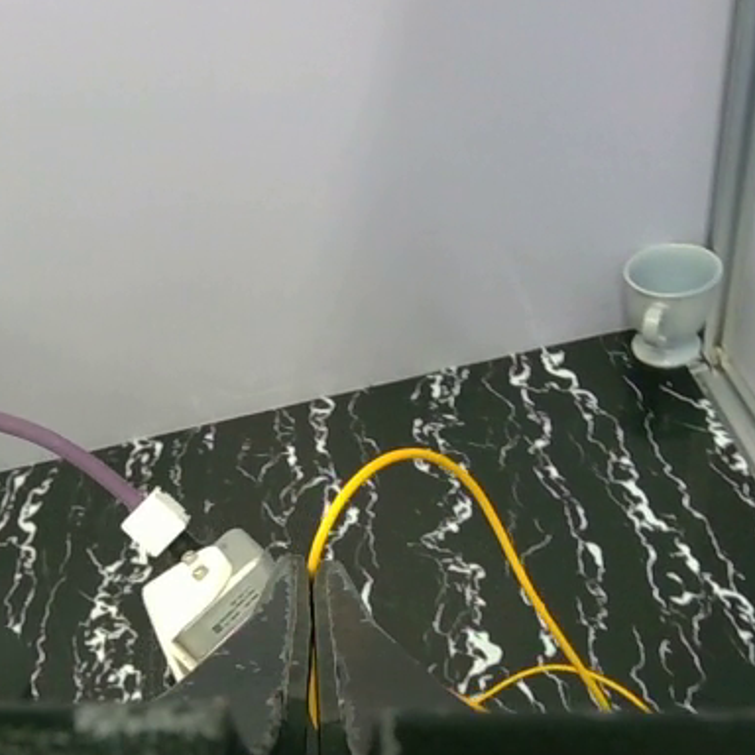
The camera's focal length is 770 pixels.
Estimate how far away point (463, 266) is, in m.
0.767
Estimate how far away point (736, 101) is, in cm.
64.3
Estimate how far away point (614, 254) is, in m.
0.765
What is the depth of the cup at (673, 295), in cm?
74.5
